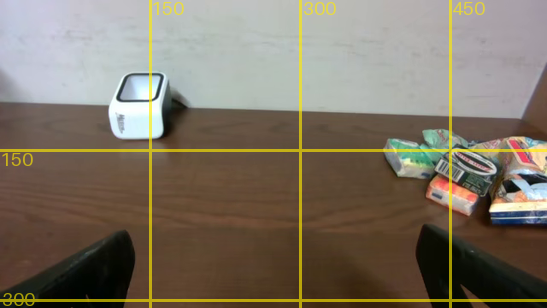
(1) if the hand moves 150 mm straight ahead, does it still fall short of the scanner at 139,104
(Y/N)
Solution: Y.
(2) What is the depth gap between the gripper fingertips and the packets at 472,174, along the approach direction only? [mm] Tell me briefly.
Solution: The packets at 472,174: 234 mm.
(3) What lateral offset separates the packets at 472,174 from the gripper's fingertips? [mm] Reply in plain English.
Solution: 252 mm to the right to line up with the packets at 472,174.
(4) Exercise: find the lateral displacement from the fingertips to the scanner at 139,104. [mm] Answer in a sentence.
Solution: It's 223 mm to the left.
